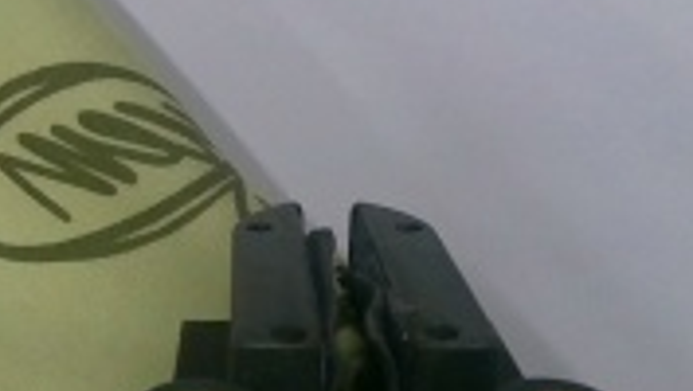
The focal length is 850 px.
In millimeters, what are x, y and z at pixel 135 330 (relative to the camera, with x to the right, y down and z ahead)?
(-24, 15, 95)

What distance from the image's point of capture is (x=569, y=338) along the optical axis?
0.429 feet

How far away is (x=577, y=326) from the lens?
0.432 feet

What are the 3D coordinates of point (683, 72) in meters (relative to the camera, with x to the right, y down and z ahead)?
(0.055, -0.020, 0.147)

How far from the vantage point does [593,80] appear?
0.474ft

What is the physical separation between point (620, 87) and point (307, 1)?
5.3cm

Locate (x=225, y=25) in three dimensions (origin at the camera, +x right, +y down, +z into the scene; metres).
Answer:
(-0.021, -0.028, 0.142)

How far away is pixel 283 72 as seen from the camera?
0.14 metres

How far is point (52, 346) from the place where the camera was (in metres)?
0.09

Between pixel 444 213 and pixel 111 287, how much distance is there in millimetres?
58

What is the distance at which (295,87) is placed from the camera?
139 millimetres

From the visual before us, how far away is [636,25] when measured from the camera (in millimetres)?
149

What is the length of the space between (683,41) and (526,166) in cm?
3.7

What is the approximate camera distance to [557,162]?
139mm

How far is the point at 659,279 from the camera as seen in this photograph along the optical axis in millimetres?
136

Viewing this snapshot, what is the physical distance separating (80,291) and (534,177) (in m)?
0.07

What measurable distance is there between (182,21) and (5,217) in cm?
5.7
